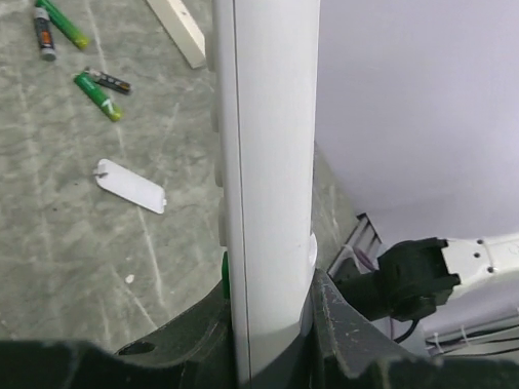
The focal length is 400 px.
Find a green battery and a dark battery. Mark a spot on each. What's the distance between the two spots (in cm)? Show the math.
Green battery: pixel (80, 40), depth ≈ 32.8 cm
Dark battery: pixel (103, 79), depth ≈ 33.2 cm
Offset across the image ≈ 3.5 cm
Depth offset = 33.2 - 32.8 = 0.4 cm
Straight-line distance = √(offset across the image² + depth offset²) = √(3.5² + 0.4²) = 3.5 cm
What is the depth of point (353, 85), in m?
0.724
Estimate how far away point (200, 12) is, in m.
0.549
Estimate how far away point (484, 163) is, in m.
0.700
